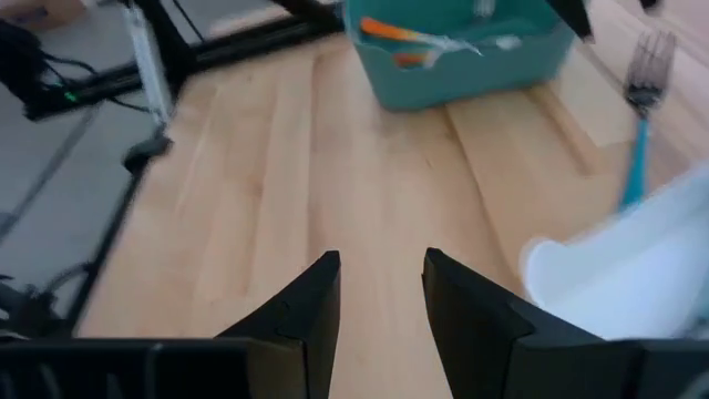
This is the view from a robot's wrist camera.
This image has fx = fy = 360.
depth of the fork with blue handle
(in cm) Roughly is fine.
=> 30 cm
